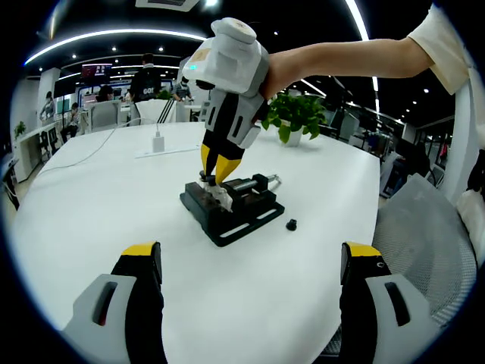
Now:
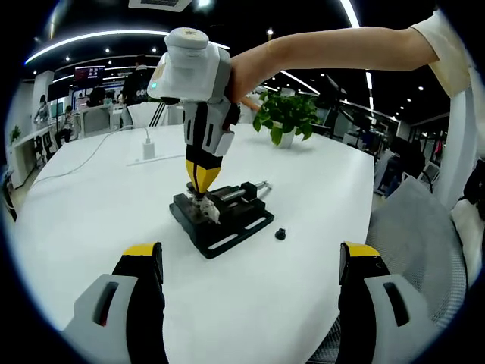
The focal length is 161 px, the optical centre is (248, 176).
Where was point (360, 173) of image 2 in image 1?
[366, 172]
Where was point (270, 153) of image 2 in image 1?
[278, 150]
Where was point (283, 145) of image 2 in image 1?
[290, 144]
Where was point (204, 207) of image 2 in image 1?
[217, 194]
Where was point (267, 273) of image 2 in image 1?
[278, 262]
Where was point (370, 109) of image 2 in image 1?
[376, 111]
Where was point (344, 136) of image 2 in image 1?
[350, 139]
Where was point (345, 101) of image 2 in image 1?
[352, 103]
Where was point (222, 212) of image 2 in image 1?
[235, 200]
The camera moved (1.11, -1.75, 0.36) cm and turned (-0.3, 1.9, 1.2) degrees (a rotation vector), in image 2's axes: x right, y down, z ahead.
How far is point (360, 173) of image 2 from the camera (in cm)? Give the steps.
Match in image 1: (366, 172)
Lens distortion: too large to triangulate
Estimated depth ~ 68.0 cm
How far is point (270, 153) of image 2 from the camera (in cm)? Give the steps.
Match in image 1: (278, 150)
Lens distortion: small
Corrected for the turn = (278, 150) rotated by (0.3, -1.9, -1.2) degrees = (272, 149)
Shift in y = 149 - 153 = -4 px, too small to triangulate
Estimated depth ~ 68.2 cm
